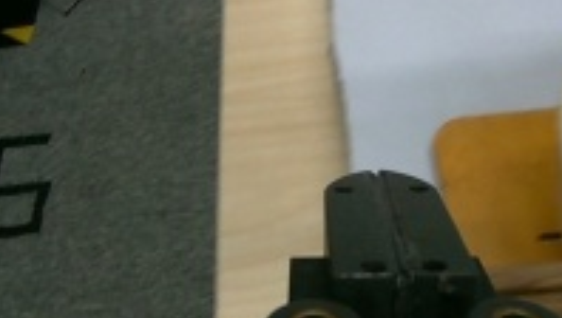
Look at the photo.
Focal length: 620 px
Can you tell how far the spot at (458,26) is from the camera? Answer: 26.1 cm.
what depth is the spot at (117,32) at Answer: 123.6 cm.
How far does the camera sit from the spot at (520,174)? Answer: 21.4 cm.
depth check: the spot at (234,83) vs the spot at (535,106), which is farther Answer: The spot at (234,83).
